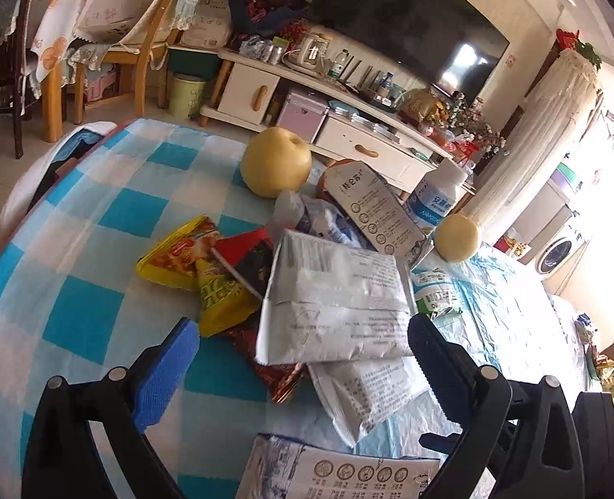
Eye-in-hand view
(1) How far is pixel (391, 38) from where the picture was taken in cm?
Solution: I'd say 108 cm.
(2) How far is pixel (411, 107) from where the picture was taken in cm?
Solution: I'd say 137 cm.
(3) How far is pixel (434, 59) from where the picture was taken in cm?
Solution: I'd say 115 cm.
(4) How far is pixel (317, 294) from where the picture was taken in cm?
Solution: I'd say 15 cm.
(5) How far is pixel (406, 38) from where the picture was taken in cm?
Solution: I'd say 107 cm.
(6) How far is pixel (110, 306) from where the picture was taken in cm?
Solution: I'd say 14 cm.
